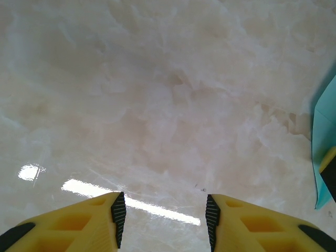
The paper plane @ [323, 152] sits 0.229 metres from the gripper's fingertips.
